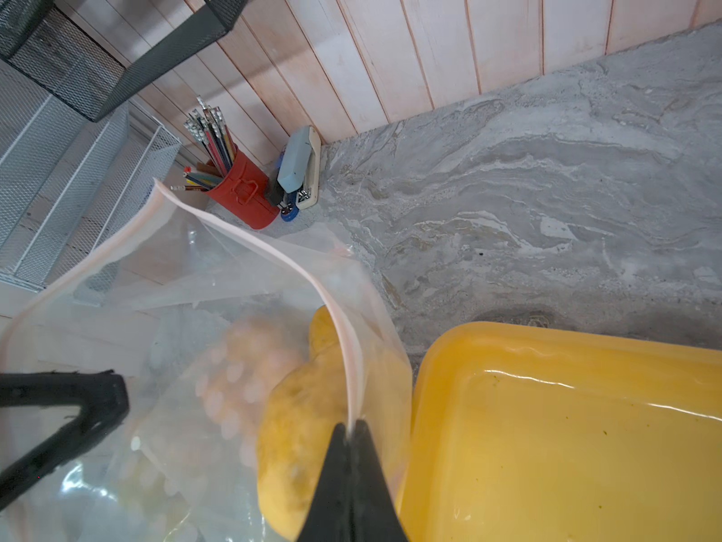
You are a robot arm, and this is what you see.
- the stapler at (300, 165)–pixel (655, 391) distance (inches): 19.4
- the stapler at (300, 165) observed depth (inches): 20.0
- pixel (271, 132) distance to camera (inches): 23.7
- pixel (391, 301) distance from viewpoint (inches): 15.0
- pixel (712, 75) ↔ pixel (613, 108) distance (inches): 3.0
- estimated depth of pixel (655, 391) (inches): 9.3
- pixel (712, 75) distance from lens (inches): 12.1
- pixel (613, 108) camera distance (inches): 13.4
